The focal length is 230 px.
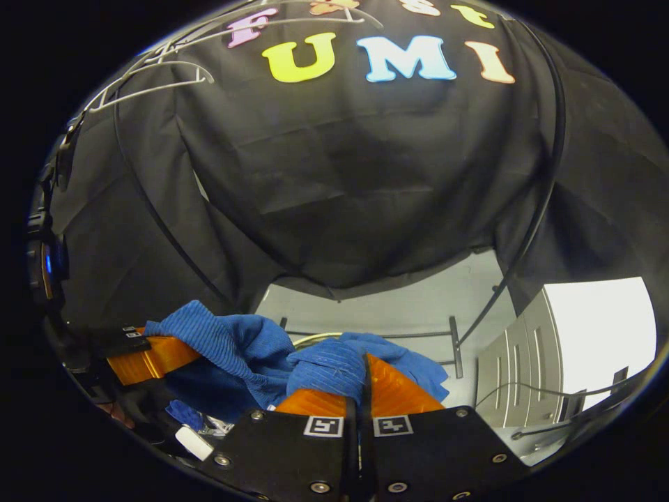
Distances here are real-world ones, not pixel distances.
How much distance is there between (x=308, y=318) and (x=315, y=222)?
55.3cm

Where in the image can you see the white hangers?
(148, 70)

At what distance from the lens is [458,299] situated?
0.95 meters

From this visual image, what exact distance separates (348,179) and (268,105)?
495 mm

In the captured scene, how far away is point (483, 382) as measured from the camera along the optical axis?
53.7 cm

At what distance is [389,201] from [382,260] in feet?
1.21

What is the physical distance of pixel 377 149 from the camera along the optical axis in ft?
2.54

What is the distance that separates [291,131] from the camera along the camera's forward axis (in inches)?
29.49

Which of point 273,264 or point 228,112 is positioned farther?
point 273,264

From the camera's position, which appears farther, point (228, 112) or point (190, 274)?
point (190, 274)

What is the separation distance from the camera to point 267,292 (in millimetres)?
1331

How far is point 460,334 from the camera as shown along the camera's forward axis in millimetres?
815

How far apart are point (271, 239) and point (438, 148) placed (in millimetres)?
901

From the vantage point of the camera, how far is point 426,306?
974mm

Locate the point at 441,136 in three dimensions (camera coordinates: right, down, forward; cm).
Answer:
(40.3, -51.8, 69.3)

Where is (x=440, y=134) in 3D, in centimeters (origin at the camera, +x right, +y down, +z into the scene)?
(39.8, -52.6, 68.8)

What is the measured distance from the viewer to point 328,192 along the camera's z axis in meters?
0.91
